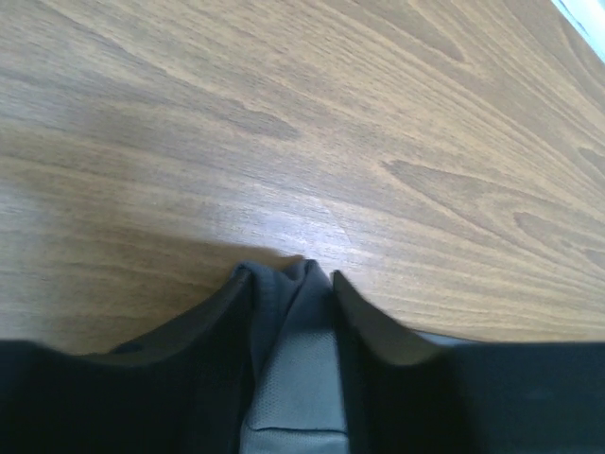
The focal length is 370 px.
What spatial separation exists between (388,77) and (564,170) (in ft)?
0.599

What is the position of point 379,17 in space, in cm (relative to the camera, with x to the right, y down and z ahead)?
(3.5, -10.1, 17.2)

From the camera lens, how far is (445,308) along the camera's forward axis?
0.224 m

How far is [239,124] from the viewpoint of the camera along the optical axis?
146mm

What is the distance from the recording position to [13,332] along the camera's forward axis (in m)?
0.118

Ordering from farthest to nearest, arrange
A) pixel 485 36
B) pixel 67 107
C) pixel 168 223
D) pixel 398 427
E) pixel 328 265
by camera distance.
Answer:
1. pixel 485 36
2. pixel 328 265
3. pixel 168 223
4. pixel 67 107
5. pixel 398 427

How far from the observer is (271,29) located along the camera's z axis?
0.147 metres

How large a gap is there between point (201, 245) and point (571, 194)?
285 mm

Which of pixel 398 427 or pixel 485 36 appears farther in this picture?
pixel 485 36

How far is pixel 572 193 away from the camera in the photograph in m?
0.284

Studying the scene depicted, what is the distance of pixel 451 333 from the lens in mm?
230

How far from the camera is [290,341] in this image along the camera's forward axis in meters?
0.161

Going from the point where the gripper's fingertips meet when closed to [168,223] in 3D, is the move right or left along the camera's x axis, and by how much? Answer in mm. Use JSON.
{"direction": "left", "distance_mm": 44}

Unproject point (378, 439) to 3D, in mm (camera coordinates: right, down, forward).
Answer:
(13, 36, 63)

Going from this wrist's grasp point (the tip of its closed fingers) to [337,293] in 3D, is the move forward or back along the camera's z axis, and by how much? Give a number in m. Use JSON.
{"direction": "back", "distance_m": 0.033}

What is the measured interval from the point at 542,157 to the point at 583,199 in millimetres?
75

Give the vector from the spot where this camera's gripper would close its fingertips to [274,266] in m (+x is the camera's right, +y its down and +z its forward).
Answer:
(-0.007, -0.004, 0.012)

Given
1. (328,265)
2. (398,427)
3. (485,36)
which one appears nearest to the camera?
(398,427)

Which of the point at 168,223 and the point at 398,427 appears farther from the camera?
the point at 168,223

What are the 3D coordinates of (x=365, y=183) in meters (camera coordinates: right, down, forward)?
(0.029, -0.024, 0.181)

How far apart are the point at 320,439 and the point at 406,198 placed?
129mm

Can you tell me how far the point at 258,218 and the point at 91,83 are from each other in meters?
0.075

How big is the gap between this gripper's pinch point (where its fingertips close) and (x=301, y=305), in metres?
0.019

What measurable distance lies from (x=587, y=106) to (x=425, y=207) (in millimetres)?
185

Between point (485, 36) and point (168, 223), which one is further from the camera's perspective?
point (485, 36)

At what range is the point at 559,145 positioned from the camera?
0.265 meters

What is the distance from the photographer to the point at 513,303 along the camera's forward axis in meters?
0.262
